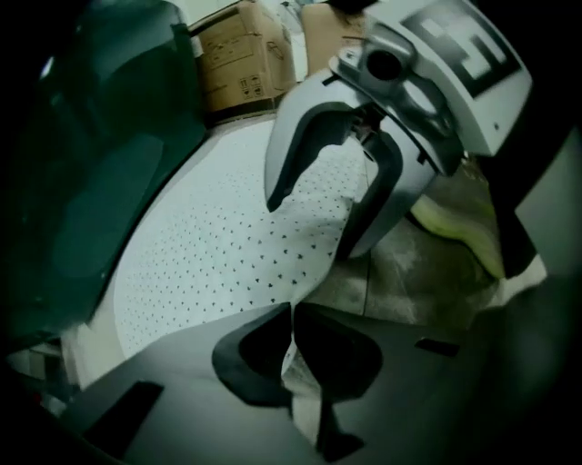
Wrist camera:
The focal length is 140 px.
Can you see whether the surface at (173, 202) or the surface at (169, 223) is farther from the camera? the surface at (173, 202)
Can you see whether the surface at (217, 230) or the surface at (251, 122) is farther from the camera? the surface at (251, 122)
How far from the camera would you say the surface at (389, 169) is? No need to be exact. 8 centimeters
From where this photo was taken, how far away is the surface at (405, 199)? No need to be exact. 9 centimeters
Compute the depth of the surface at (402, 196) in camera coordinates. No need to be exact. 8 centimeters
